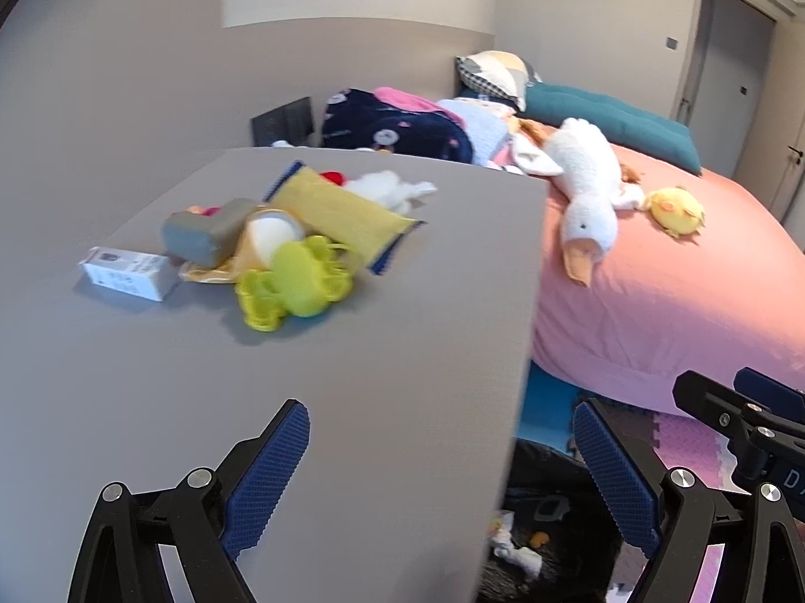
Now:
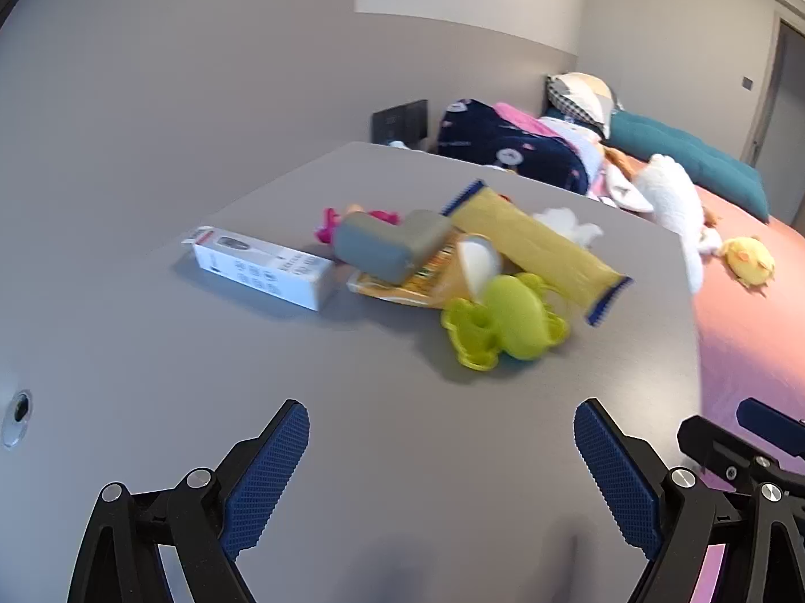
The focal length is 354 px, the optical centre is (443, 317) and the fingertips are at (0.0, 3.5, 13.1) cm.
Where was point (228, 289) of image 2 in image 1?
[107, 297]
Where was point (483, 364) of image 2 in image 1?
[268, 325]
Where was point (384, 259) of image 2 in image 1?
[196, 247]
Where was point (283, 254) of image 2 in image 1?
[137, 258]
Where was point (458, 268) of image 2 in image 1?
[249, 242]
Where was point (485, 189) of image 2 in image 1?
[303, 168]
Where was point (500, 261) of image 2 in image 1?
[302, 230]
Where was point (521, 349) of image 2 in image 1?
[300, 307]
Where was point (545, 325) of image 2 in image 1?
[325, 281]
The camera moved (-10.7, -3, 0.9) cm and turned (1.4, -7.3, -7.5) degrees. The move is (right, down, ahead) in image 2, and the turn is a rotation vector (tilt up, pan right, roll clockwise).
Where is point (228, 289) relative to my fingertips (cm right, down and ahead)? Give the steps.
Match in image 1: (107, 297)
Lens distortion: too large to triangulate
Estimated depth ≈ 24.6 cm
Right of the camera ≈ -17.3 cm
Down from the camera ≈ -2.2 cm
From the fingertips = (right, down, depth) - fingertips = (-17.3, -2.2, 24.6) - (0.0, 3.5, 13.1) = (-17.3, -5.7, 11.5) cm
Is that point where the fingertips would close? no
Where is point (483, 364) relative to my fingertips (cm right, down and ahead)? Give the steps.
Match in image 1: (268, 325)
Lens distortion: too large to triangulate
Estimated depth ≈ 20.6 cm
Right of the camera = (x - centre x) * depth / focal length = (483 - 443) * 20.6 / 354 = 2.3 cm
Down from the camera = (y - centre y) * depth / focal length = (364 - 317) * 20.6 / 354 = 2.7 cm
From the fingertips = (right, down, depth) - fingertips = (2.3, 2.7, 20.6) - (0.0, 3.5, 13.1) = (2.3, -0.8, 7.5) cm
Is that point where the fingertips would close? no
